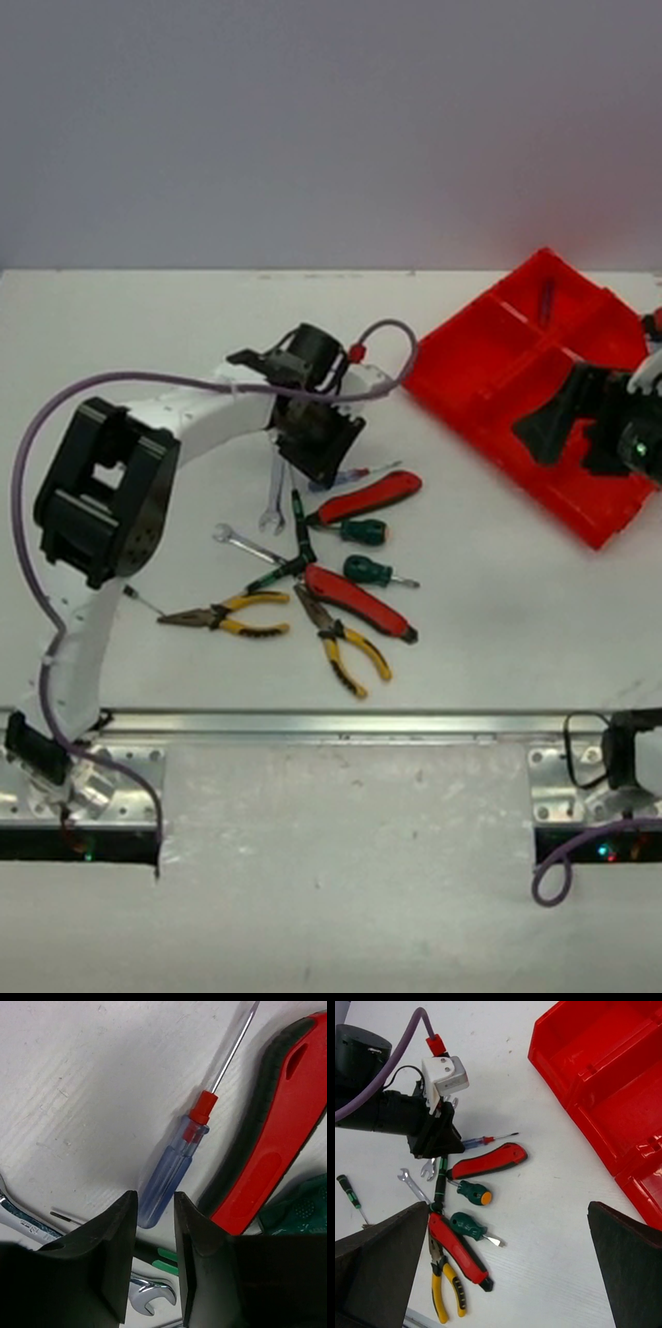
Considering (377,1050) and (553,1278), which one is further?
(553,1278)

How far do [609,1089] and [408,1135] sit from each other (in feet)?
0.955

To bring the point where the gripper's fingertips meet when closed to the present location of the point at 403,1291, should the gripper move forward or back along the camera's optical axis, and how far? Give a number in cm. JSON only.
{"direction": "back", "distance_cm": 3.2}

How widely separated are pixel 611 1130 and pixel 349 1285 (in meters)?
0.368

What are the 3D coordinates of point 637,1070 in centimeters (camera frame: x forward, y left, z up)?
(35.4, -18.8, 12.7)

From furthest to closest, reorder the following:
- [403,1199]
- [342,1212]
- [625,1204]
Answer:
1. [342,1212]
2. [403,1199]
3. [625,1204]

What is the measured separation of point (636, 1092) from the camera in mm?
367

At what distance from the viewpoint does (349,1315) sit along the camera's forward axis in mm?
78

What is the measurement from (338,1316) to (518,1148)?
35.7 centimetres

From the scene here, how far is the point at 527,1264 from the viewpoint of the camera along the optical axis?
391 millimetres

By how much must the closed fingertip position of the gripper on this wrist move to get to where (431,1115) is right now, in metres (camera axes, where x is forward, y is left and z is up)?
(0.214, 0.093, 0.089)

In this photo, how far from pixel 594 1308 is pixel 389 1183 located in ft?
1.429

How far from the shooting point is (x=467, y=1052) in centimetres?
53.6

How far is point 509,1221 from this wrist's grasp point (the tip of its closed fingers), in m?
0.278

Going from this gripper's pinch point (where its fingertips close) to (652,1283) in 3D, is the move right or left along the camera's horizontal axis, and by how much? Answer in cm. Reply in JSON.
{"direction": "right", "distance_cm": 4.3}

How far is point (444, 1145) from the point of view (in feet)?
1.417

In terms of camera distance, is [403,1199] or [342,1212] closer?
[403,1199]

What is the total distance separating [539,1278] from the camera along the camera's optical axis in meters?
0.379

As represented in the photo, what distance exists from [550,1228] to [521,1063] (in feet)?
0.945

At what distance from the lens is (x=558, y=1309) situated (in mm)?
359

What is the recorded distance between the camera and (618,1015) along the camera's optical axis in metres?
0.400

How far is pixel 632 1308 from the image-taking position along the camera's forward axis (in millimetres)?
94

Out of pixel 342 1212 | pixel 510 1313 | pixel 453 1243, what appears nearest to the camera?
pixel 510 1313

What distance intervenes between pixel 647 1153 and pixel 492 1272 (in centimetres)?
28.1

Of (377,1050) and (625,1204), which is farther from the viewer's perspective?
(625,1204)

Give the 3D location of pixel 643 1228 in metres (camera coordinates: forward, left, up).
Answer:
(0.098, -0.055, -0.024)

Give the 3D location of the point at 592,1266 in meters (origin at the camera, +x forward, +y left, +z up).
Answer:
(0.351, -0.125, -0.136)
